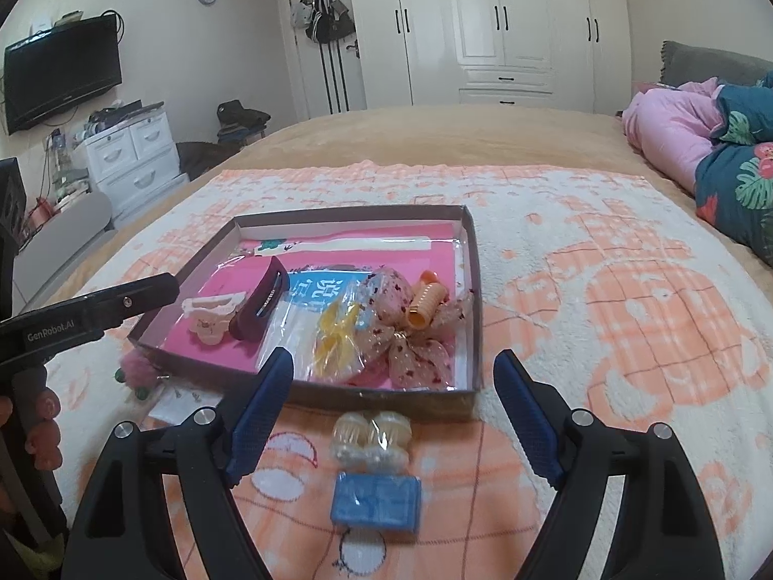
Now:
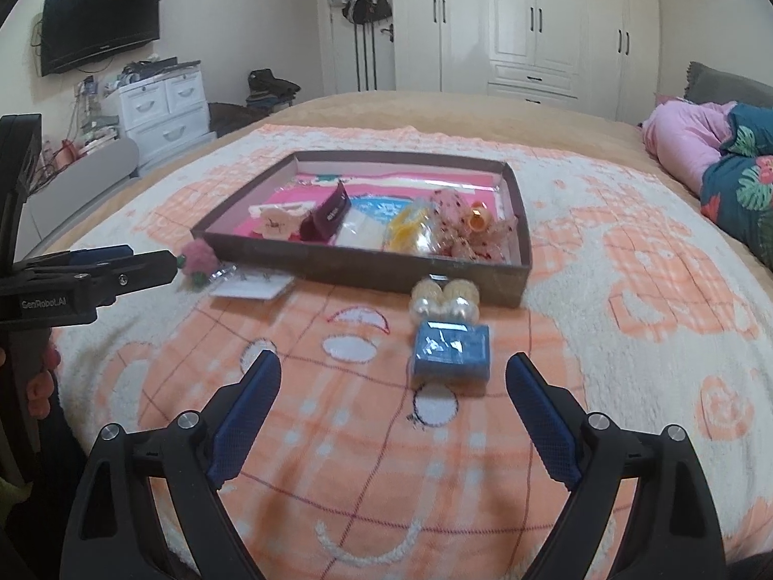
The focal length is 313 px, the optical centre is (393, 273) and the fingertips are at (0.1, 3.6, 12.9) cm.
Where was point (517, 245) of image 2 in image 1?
[467, 343]
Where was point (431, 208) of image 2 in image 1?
[366, 296]
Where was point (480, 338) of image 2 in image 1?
[403, 495]
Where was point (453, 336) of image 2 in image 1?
[373, 491]
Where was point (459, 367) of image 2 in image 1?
[380, 526]
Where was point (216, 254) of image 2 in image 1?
[153, 365]
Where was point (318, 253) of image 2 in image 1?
[237, 377]
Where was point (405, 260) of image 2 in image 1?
[325, 390]
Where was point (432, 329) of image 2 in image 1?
[350, 483]
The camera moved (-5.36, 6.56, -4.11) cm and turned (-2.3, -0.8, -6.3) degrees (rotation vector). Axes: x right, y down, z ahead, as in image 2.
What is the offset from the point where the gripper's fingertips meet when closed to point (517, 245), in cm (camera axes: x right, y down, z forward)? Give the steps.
In image 1: (467, 343)
Lens distortion: small
Corrected for the turn = (467, 343) rotated by (2.3, 0.8, 6.3) degrees = (464, 338)
Shift in y = 338 - 245 = 93 px
Pixels from centre = 338 - 273 = 65 px
Depth = (focal length * move down - pixels from centre * move ahead) / shift = (313 * 6.56 - 65 * (-4.11)) / 93 = (2053.28 - (-267.15)) / 93 = 2320.43 / 93 = 25.0 cm
Right of the camera ~ 10.5 cm
Down from the camera ~ -2.3 cm
Offset = (right, down, depth) - fingertips = (10.5, -2.3, 25.0) - (0.1, 3.6, 12.9) = (10.4, -5.9, 12.1) cm
Between the fingers? no
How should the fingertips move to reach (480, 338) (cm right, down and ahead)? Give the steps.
In image 1: (403, 495)
Lens distortion: too large to triangulate
Estimated depth ~ 16.8 cm
Right of the camera ~ 4.9 cm
Down from the camera ~ 3.7 cm
Offset = (right, down, depth) - fingertips = (4.9, 3.7, 16.8) - (0.1, 3.6, 12.9) = (4.8, 0.1, 3.9) cm
Between the fingers? no
